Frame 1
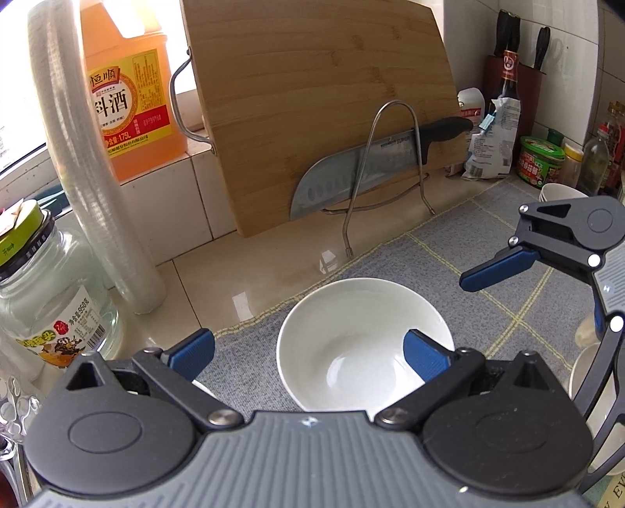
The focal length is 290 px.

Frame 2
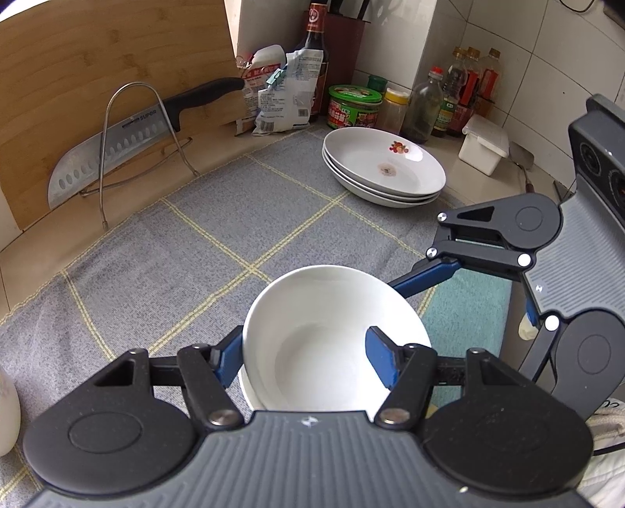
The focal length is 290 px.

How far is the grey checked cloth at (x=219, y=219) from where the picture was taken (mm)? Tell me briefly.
313 mm from the camera.

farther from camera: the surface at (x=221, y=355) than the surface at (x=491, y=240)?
nope

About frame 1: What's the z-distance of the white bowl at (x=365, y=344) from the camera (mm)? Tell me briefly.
215 mm or so.

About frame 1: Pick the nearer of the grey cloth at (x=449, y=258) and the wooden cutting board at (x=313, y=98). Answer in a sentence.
The nearer one is the wooden cutting board.

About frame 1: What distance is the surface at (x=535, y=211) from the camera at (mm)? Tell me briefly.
Around 144 mm.

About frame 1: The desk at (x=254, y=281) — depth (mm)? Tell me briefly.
Approximately 280 mm.

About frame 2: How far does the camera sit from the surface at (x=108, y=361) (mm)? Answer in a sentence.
It's 189 mm away.

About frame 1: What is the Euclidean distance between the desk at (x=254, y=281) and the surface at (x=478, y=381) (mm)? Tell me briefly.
Roughly 228 mm.

